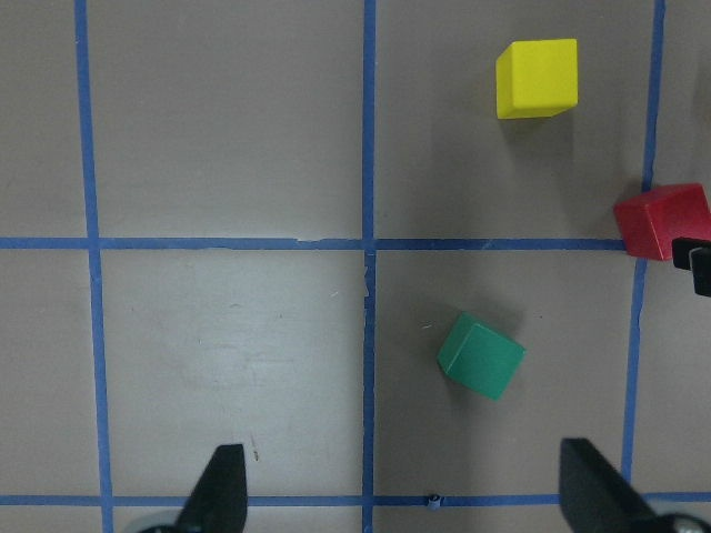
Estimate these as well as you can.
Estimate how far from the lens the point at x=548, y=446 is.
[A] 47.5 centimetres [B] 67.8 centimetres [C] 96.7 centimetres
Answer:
[A] 47.5 centimetres
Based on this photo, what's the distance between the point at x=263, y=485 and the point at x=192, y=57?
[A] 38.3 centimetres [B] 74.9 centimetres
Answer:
[A] 38.3 centimetres
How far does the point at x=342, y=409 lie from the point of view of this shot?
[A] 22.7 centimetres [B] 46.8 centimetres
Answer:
[B] 46.8 centimetres
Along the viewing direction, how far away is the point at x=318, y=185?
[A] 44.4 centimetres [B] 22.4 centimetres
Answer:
[A] 44.4 centimetres
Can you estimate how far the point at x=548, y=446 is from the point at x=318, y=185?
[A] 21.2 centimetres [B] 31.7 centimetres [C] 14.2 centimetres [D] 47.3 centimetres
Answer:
[B] 31.7 centimetres
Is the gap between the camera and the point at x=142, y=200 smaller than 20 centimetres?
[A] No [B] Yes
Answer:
[A] No
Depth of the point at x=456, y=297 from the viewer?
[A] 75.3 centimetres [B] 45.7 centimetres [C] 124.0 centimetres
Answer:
[B] 45.7 centimetres
